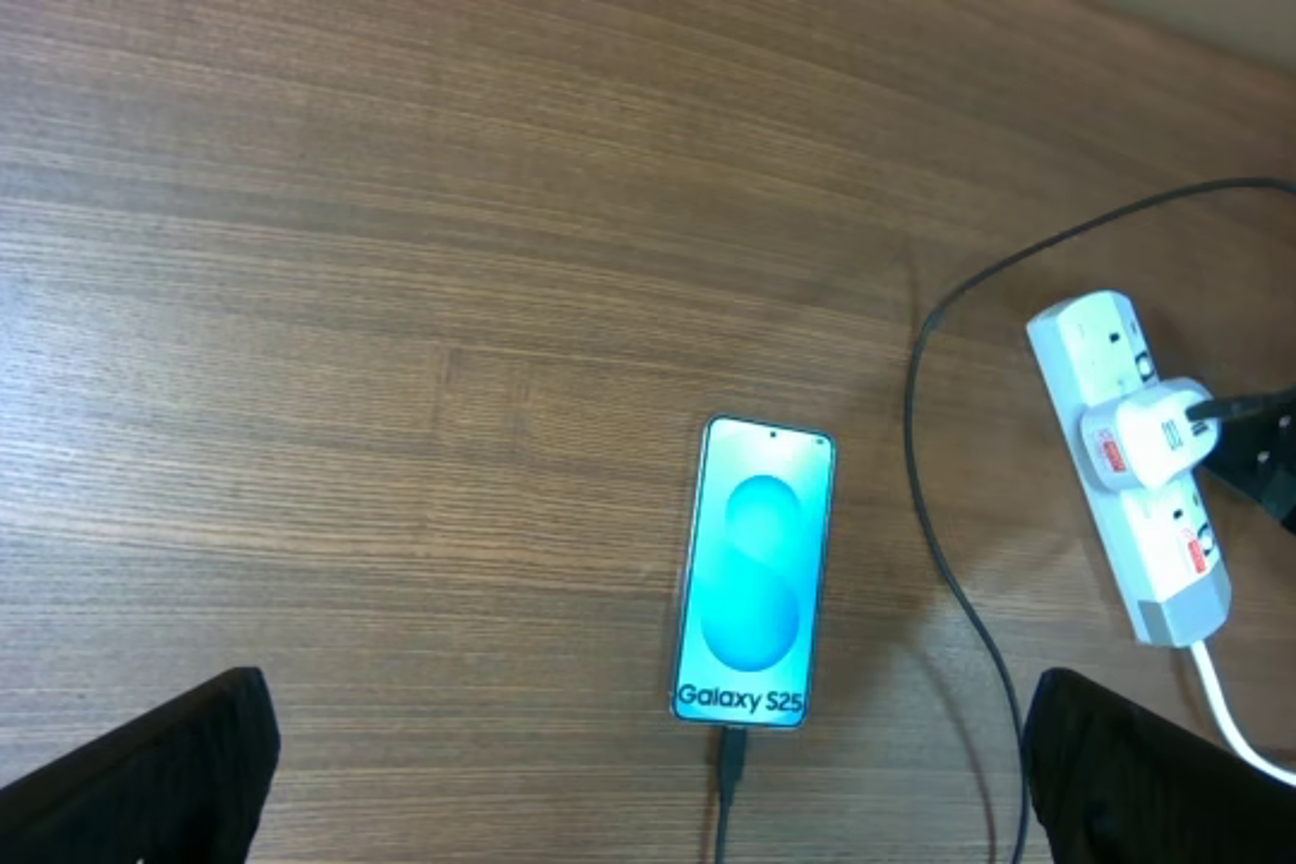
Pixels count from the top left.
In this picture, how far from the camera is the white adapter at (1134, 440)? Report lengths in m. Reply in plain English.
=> The camera is 0.40 m from the white adapter at (1134, 440).
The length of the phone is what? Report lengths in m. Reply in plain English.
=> Looks like 0.14 m.
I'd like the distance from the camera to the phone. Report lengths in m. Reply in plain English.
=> Roughly 0.39 m.
